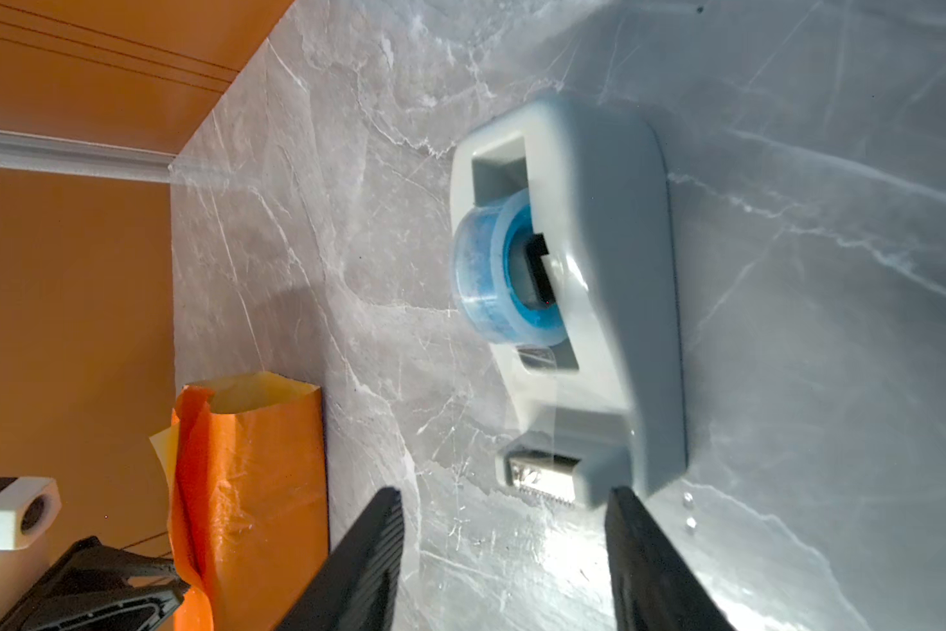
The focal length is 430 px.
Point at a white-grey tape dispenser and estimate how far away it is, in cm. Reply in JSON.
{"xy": [560, 197], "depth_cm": 11.5}
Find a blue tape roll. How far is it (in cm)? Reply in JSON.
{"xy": [496, 227], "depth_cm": 11.7}
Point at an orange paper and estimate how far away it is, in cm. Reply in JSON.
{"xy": [247, 494], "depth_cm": 28.1}
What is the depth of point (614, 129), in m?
0.131
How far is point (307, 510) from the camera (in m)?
0.312
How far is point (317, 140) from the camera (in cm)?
33.8
